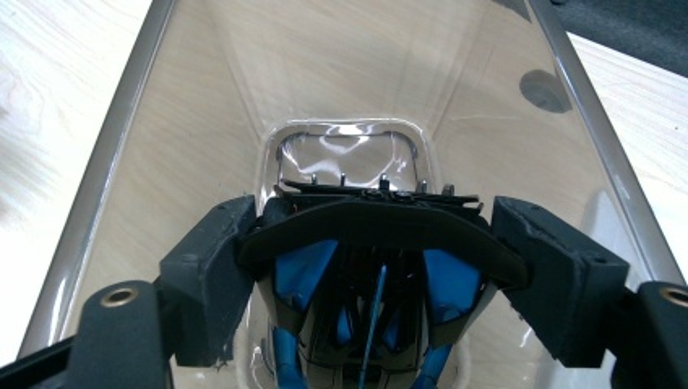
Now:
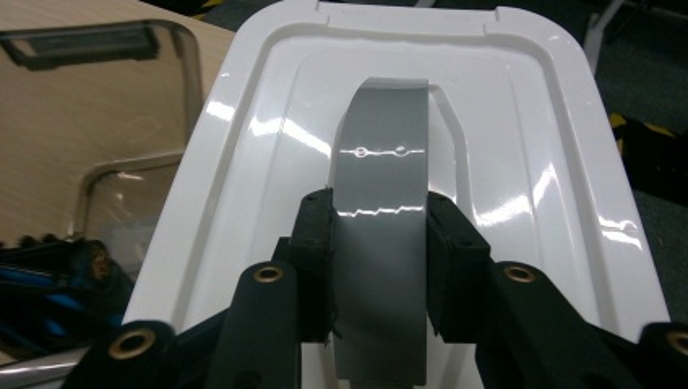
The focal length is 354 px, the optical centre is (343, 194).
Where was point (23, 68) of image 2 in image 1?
out of view
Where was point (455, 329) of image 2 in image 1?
on the gripper
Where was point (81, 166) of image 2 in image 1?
[268, 121]
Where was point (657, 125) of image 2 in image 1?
out of view
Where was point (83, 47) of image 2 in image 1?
out of view
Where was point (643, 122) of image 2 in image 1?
out of view
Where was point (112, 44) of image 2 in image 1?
out of view
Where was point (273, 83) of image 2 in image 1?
out of view
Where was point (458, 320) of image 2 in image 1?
on the gripper
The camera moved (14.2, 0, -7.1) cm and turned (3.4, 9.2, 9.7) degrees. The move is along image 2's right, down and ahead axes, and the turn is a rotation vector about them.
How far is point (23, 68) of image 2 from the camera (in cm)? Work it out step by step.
Same point in image 1: out of view, so can't triangulate
Estimated depth ~ 25.7 cm
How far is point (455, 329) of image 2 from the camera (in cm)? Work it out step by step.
Same point in image 1: it moves with the camera, so can't triangulate
Estimated depth ~ 7.5 cm
